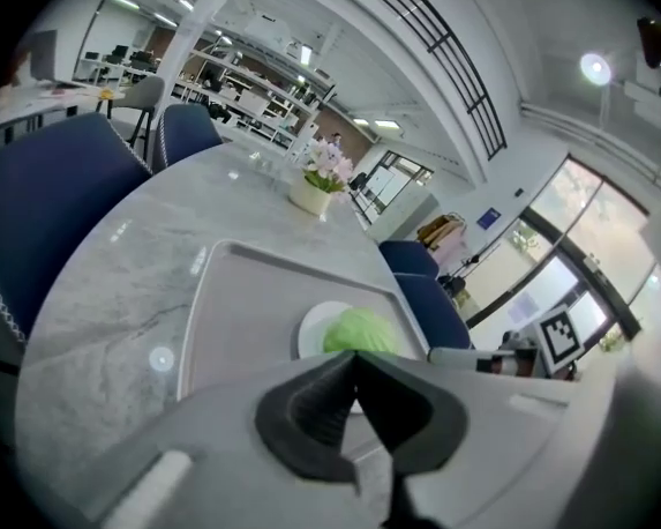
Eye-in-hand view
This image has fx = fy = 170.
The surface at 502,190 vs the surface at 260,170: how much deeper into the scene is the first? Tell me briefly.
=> Close to 1.86 meters.
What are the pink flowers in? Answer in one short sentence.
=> The pink flowers are in a pale pot on the table.
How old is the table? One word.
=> Unknown
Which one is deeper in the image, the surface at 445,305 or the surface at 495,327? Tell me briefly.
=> That's the surface at 495,327.
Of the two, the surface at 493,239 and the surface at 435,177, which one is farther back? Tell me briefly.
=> The surface at 435,177 lies farther out.
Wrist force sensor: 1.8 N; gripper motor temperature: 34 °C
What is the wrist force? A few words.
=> 1.8 N
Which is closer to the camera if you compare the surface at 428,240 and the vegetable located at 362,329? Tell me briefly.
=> The vegetable located at 362,329.
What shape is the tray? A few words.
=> Rectangular with rounded corners
